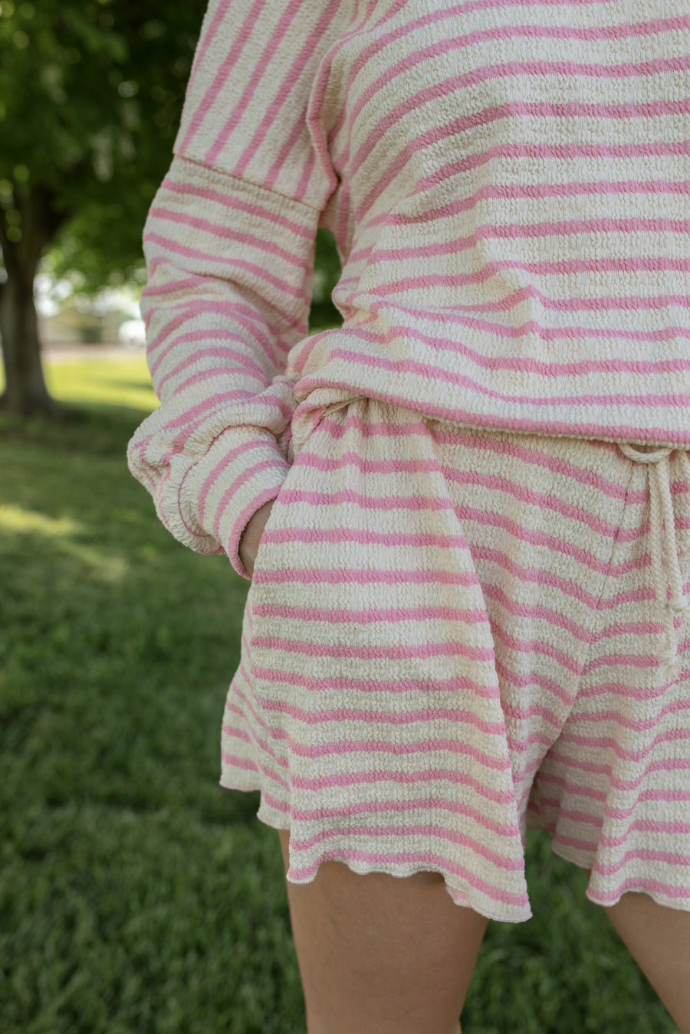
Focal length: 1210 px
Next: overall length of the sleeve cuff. About 90 millimeters
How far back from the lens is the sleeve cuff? About 891 millimeters
